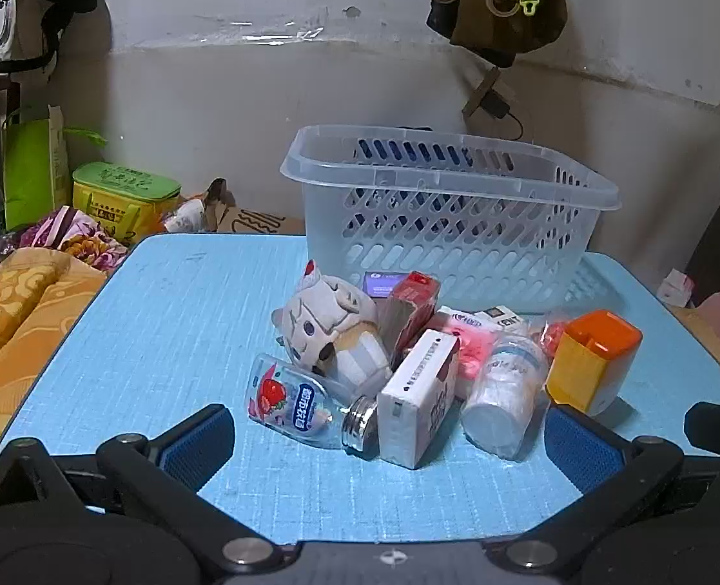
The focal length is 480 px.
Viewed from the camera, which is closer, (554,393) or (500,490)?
(500,490)

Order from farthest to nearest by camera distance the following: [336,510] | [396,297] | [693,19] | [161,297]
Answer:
[693,19], [161,297], [396,297], [336,510]

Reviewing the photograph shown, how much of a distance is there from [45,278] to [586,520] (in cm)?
100.4

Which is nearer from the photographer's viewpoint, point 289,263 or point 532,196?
point 532,196

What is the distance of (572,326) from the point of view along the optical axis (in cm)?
25.9

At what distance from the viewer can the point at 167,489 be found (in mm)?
75

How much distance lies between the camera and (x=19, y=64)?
0.883m

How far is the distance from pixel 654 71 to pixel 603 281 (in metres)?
0.883

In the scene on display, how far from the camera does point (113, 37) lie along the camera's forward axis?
981mm

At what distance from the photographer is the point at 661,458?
0.255ft

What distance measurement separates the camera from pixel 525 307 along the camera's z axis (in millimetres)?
413

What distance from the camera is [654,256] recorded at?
1.219 m

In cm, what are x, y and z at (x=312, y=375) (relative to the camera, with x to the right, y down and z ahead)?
(-2.8, 4.8, 27.8)

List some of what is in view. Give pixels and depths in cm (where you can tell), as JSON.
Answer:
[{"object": "blue table", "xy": [162, 331], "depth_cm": 36.0}, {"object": "plush toy", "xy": [330, 325], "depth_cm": 29.1}, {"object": "white box", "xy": [418, 399], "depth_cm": 23.8}, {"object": "pink packet", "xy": [468, 341]}, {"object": "small bottle", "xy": [301, 410], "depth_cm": 26.7}, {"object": "red box", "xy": [408, 310], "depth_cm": 30.3}]

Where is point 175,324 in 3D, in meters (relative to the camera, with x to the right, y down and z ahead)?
(-0.151, 0.026, 0.371)

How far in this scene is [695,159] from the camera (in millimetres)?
1071

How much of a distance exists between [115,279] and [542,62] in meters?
1.036

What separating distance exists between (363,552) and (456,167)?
1.609 feet
